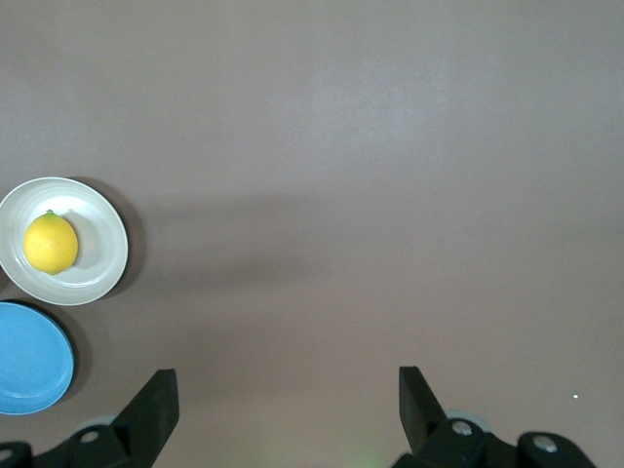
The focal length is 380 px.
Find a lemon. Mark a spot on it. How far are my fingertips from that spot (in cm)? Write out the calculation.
Where the fingertips would meet: pixel (289, 372), depth ≈ 16.4 cm
Lemon: pixel (52, 243), depth ≈ 52.0 cm
Ahead = object depth - fingertip depth = 52.0 - 16.4 = 35.6 cm
Right of the fingertips ≈ -35.4 cm
Down from the fingertips ≈ -4.9 cm
Distance = sqrt(ahead^2 + right^2 + down^2) = sqrt(35.6^2 + (-35.4)^2 + (-4.9)^2) = 50.4 cm
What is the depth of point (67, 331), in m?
0.62
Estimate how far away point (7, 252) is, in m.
0.56
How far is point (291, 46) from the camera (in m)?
0.53
